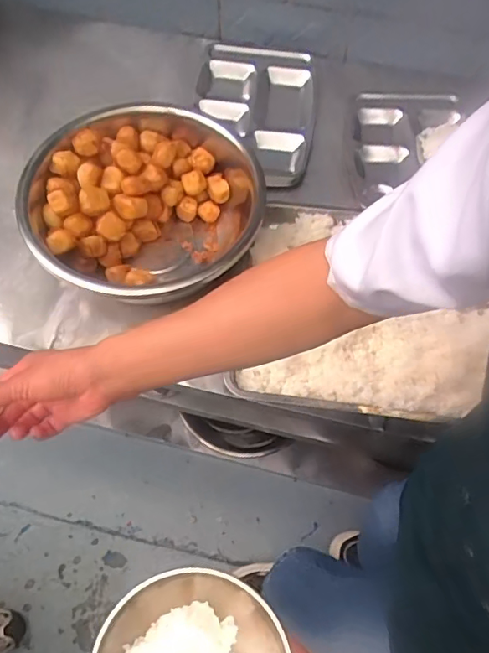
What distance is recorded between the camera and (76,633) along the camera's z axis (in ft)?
3.966

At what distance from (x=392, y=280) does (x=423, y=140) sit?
816mm

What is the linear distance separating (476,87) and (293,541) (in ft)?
3.677

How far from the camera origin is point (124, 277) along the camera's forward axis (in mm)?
875

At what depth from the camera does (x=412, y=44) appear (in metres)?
1.085

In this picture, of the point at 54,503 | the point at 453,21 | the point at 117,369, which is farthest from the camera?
the point at 54,503

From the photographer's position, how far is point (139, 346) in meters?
0.456

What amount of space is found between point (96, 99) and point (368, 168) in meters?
0.679

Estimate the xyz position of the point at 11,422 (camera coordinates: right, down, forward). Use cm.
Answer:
(-23.0, 9.5, 50.2)

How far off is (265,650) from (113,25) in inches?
50.47

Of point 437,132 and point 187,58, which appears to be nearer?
point 437,132

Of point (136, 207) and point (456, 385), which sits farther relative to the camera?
point (136, 207)

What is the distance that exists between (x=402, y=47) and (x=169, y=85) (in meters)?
0.569

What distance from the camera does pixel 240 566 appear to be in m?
1.228

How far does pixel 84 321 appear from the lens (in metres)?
0.862

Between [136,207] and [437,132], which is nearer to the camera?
[136,207]

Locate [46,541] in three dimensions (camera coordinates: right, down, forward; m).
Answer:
(-0.513, 0.558, 1.302)

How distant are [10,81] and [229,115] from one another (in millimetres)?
593

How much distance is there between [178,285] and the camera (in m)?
0.768

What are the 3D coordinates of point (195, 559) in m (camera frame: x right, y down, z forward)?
(-0.125, 0.593, 1.278)

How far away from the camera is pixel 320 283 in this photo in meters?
0.441

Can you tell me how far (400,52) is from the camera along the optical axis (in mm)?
1102

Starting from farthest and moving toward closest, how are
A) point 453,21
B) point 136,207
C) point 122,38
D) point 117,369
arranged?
point 122,38 > point 453,21 > point 136,207 > point 117,369
